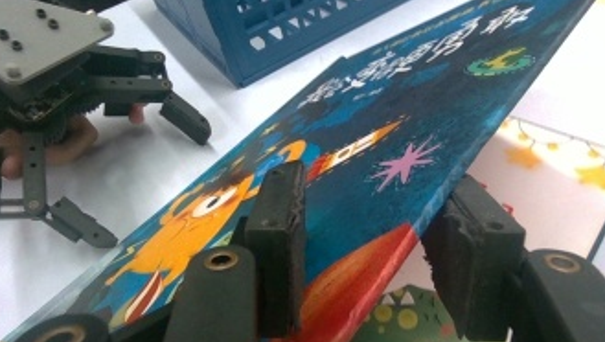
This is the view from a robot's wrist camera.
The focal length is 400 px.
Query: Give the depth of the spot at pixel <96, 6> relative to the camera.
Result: 120.4 cm
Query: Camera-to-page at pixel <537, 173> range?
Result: 22.2 cm
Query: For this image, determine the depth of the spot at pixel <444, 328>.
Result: 17.2 cm
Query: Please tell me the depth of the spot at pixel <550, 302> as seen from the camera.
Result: 5.9 cm
